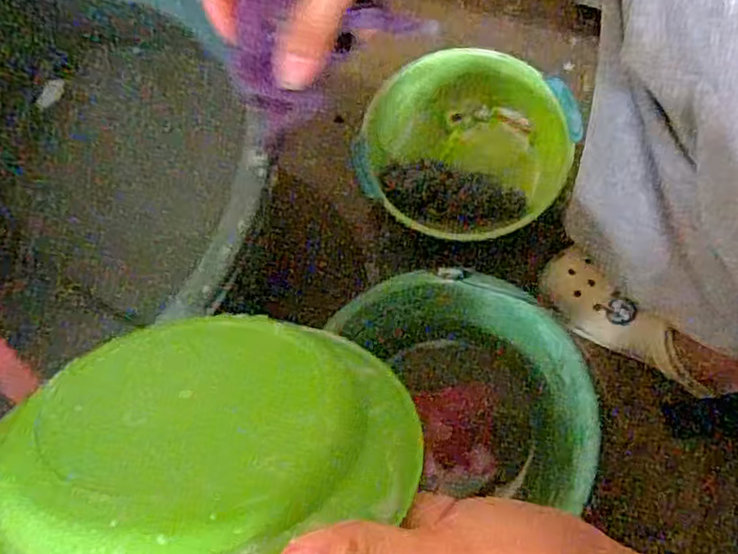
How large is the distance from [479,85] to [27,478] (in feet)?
1.978

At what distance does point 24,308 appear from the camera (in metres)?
0.588

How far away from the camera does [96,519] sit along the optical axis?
0.236 meters

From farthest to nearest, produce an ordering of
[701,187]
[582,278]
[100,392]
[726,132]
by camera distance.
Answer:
[582,278], [701,187], [726,132], [100,392]

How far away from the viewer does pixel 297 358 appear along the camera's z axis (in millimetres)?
333

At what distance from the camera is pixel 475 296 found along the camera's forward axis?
1.727 ft

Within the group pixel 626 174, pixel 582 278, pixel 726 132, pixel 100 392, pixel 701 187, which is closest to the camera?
pixel 100 392

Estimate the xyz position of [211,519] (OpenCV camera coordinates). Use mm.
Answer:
(-60, 93, 243)

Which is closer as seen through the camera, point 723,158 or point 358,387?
point 358,387

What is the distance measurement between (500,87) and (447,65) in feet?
0.232

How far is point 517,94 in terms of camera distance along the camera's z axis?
688mm

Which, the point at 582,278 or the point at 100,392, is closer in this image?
the point at 100,392

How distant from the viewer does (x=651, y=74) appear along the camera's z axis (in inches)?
15.23

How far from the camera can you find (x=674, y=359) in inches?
21.16

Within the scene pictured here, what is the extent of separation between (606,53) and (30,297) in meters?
0.531

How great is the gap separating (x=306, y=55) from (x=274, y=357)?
159 mm

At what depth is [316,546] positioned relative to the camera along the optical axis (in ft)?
0.753

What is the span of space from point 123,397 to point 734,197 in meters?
0.368

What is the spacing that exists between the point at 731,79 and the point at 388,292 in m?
0.298

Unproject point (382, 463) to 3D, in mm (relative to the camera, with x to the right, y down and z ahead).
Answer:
(7, 87, 288)

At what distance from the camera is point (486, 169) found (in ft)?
2.184

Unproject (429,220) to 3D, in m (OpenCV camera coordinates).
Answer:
(0.062, -0.055, 0.626)

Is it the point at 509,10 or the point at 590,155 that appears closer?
the point at 590,155
